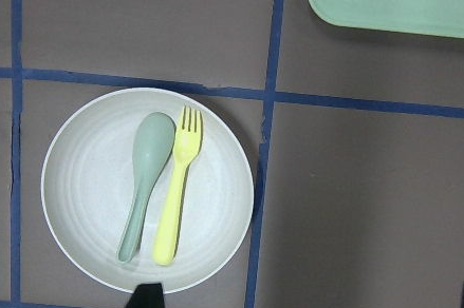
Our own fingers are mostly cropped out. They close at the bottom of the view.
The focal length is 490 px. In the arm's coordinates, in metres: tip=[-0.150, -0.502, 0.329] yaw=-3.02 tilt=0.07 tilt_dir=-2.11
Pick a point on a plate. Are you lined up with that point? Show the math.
Plate: pixel (88, 171)
Where the gripper would land: (281, 163)
Gap right in the image ≈ -0.190 m
Gap up in the image ≈ -0.005 m
Image right, in the arm's axes = (cos(yaw), sin(yaw)) = (cos(-3.02), sin(-3.02)) = (-0.993, -0.121)
Image up, in the arm's axes = (-sin(yaw), cos(yaw)) = (0.121, -0.993)
Move = gap right × image right + gap up × image up = -0.190 × (-0.993, -0.121) + (-0.005) × (0.121, -0.993) = (0.188, 0.028) m
Target = tip + move = (-0.150, -0.502) + (0.188, 0.028) = (0.038, -0.474) m
Distance to move = √(0.188² + 0.028²) = 0.190 m
Lined up (within 0.02 m)? 0.190 ≥ 0.02, so no
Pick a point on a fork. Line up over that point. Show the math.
Fork: pixel (188, 130)
Where the gripper would land: (281, 163)
Gap right in the image ≈ -0.087 m
Gap up in the image ≈ 0.035 m
Image right, in the arm's axes = (cos(yaw), sin(yaw)) = (cos(-3.02), sin(-3.02)) = (-0.993, -0.121)
Image up, in the arm's axes = (-sin(yaw), cos(yaw)) = (0.121, -0.993)
Move = gap right × image right + gap up × image up = -0.087 × (-0.993, -0.121) + 0.035 × (0.121, -0.993) = (0.091, -0.024) m
Target = tip + move = (-0.150, -0.502) + (0.091, -0.024) = (-0.059, -0.526) m
Distance to move = √(0.091² + (-0.024)²) = 0.094 m
Lined up before the move (within 0.02 m)? 0.094 ≥ 0.02, so no
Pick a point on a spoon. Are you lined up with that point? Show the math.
Spoon: pixel (153, 142)
Where the gripper would land: (281, 163)
Gap right in the image ≈ -0.122 m
Gap up in the image ≈ 0.023 m
Image right, in the arm's axes = (cos(yaw), sin(yaw)) = (cos(-3.02), sin(-3.02)) = (-0.993, -0.121)
Image up, in the arm's axes = (-sin(yaw), cos(yaw)) = (0.121, -0.993)
Move = gap right × image right + gap up × image up = -0.122 × (-0.993, -0.121) + 0.023 × (0.121, -0.993) = (0.124, -0.008) m
Target = tip + move = (-0.150, -0.502) + (0.124, -0.008) = (-0.026, -0.510) m
Distance to move = √(0.124² + (-0.008)²) = 0.124 m
Lined up (within 0.02 m)? 0.124 ≥ 0.02, so no
